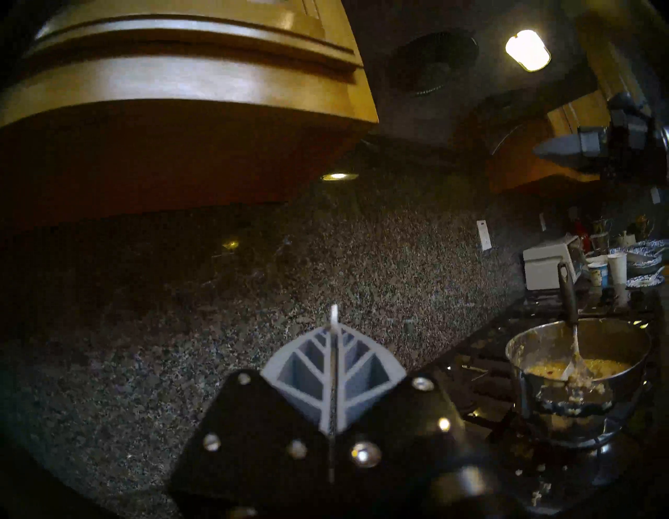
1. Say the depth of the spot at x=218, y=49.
Depth: 0.192 meters.
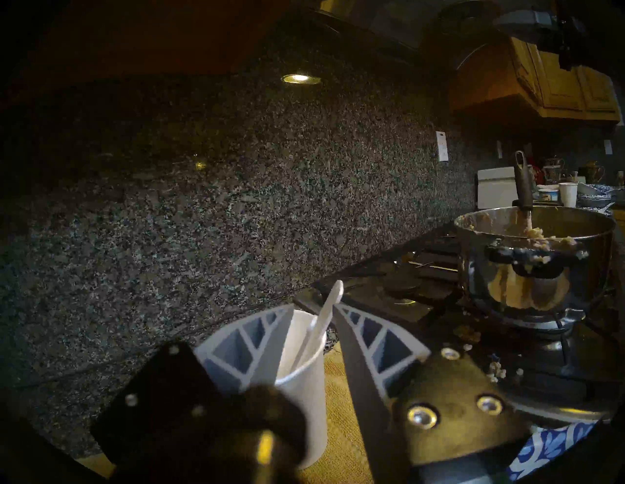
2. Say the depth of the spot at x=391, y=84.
Depth: 0.662 meters.
